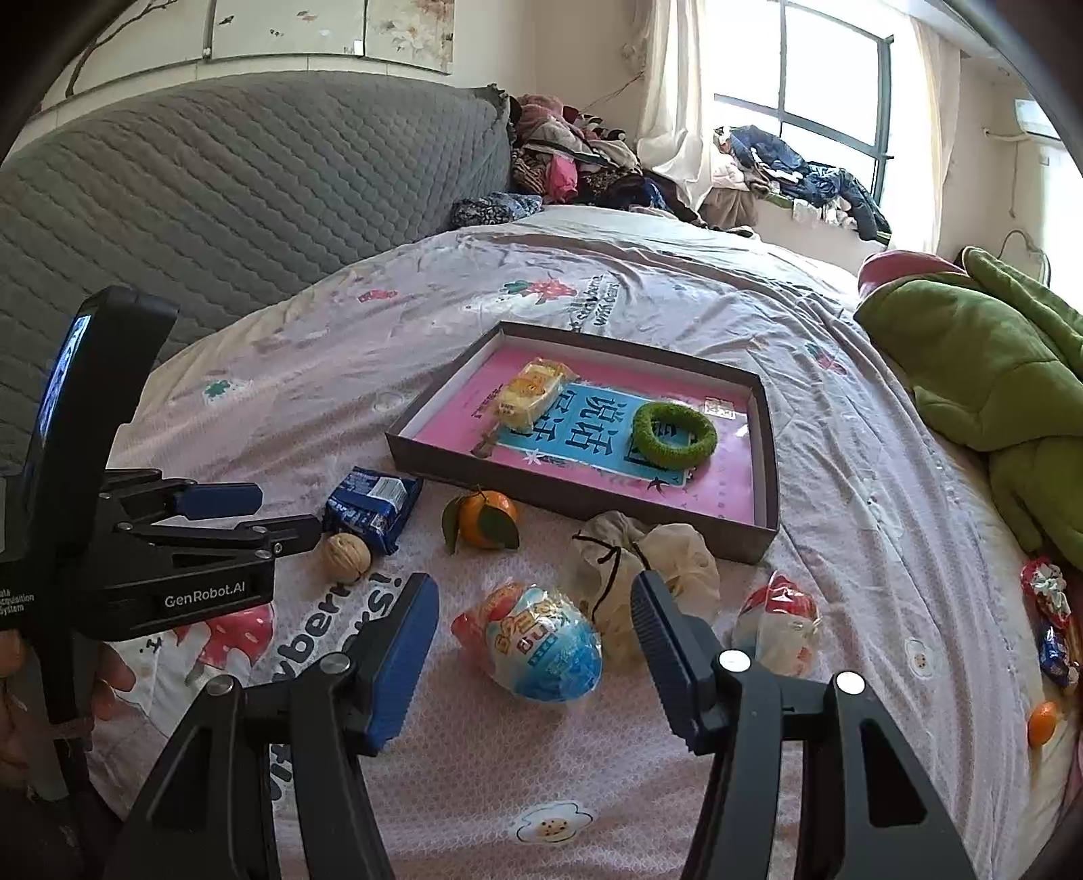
Prompt: Which side of the cloth pouch, right or left, should a spoon go if it must sit between the cloth pouch and the blue wrapper in the picture?
Response: left

Prompt: If the yellow snack bar and the cloth pouch were towed in a line straight toward the camera, would the cloth pouch be in front?
Response: yes

Prompt: Reading this photo right to left, which comes first, the walnut or the cloth pouch?
Response: the cloth pouch

